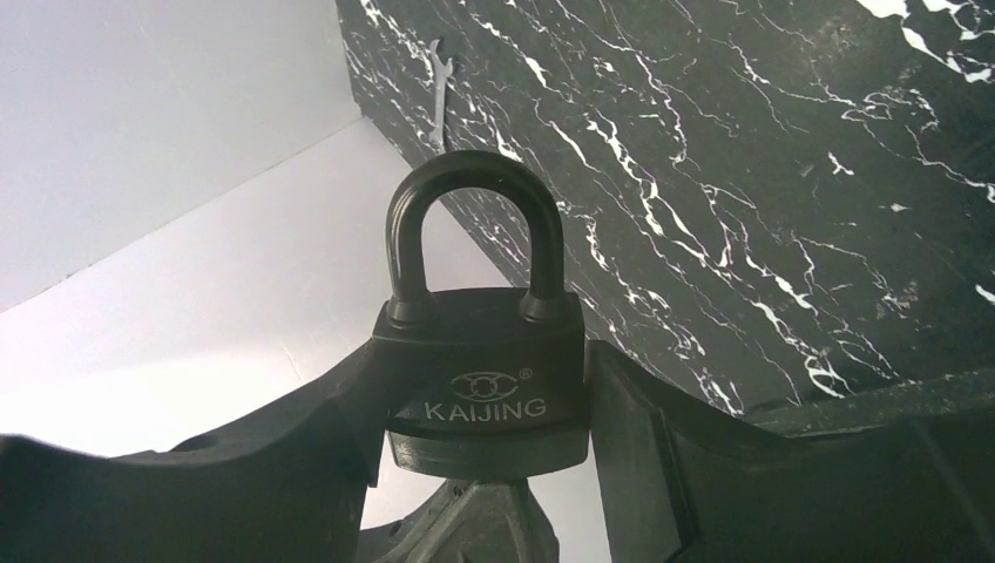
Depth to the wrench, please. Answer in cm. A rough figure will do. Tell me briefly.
Maybe 54 cm.
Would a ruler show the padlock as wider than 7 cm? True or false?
False.
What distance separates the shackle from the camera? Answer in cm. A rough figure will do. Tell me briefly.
It's 12 cm away.
